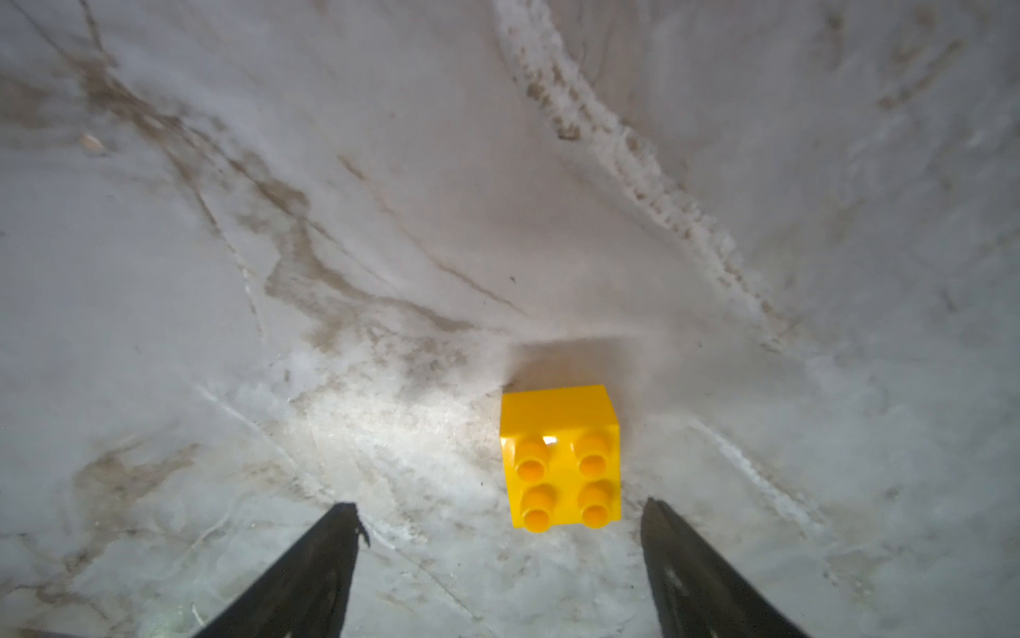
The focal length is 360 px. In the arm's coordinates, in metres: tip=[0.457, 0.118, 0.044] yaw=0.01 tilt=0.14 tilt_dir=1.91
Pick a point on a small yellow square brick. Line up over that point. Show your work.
Small yellow square brick: at (560, 458)
Going straight down, the gripper lands at: (506, 498)
Error right in the image ~ 0.014 m
Error up in the image ~ 0.014 m
Image right, in the arm's axes = (cos(yaw), sin(yaw)) = (cos(0.01), sin(0.01)) = (1.000, 0.010)
Image up, in the arm's axes = (-sin(yaw), cos(yaw)) = (-0.010, 1.000)
Move = error right * image right + error up * image up = 0.014 * (1.000, 0.010) + 0.014 * (-0.010, 1.000) = (0.014, 0.014) m
Goal = tip + move = (0.457, 0.118) + (0.014, 0.014) = (0.471, 0.132) m
Length of the move = sqrt(0.014**2 + 0.014**2) = 0.01980 m
Already lined up (within 0.02 m)? 0.01980 < 0.02, so yes
